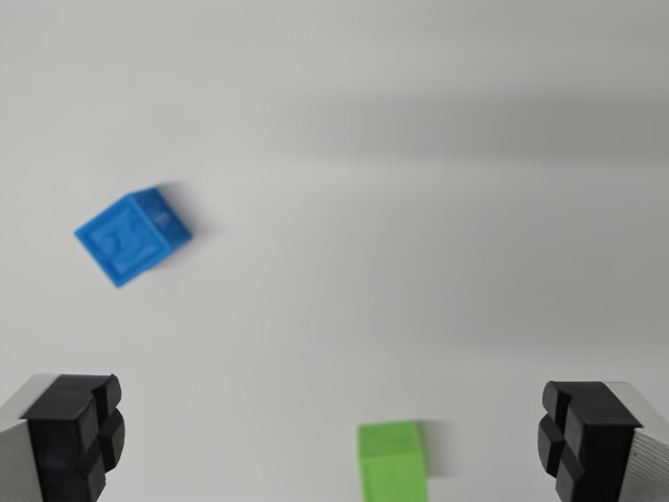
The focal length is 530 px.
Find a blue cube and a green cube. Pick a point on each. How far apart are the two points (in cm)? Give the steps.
Blue cube: pixel (133, 235), depth ≈ 40.8 cm
Green cube: pixel (393, 461), depth ≈ 43.8 cm
Difference across the image ≈ 27.5 cm
Depth difference = 43.8 − 40.8 = 3.0 cm
Distance = √(difference across the image² + depth difference²) = √(27.5² + 3.0²) = 27.7 cm
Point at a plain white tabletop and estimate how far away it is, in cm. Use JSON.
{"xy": [418, 241], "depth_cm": 44.9}
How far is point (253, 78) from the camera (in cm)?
42.8
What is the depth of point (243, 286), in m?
0.462
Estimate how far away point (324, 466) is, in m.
0.492
